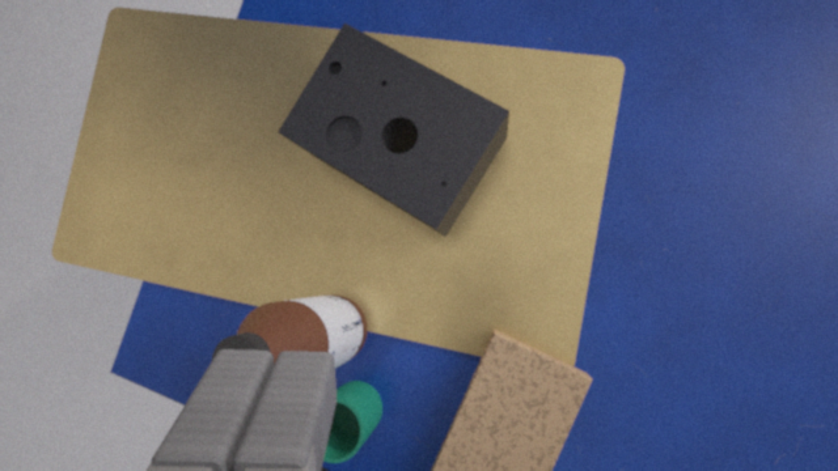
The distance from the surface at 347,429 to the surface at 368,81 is 30.1 centimetres.
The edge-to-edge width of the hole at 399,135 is 2.9 centimetres.
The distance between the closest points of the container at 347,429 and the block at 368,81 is 15.1 centimetres.
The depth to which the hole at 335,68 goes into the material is 0.7 centimetres.
